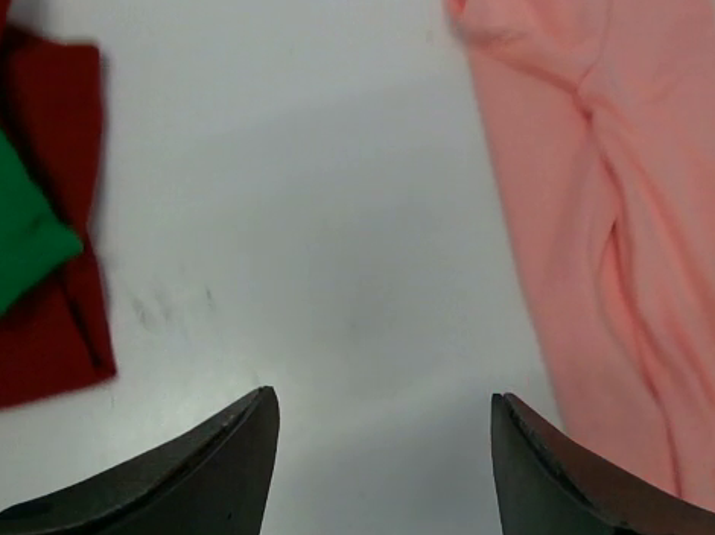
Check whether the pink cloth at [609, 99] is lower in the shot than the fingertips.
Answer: No
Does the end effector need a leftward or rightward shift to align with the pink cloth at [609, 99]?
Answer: Right
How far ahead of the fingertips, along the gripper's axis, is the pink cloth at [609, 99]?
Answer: 29.2 cm
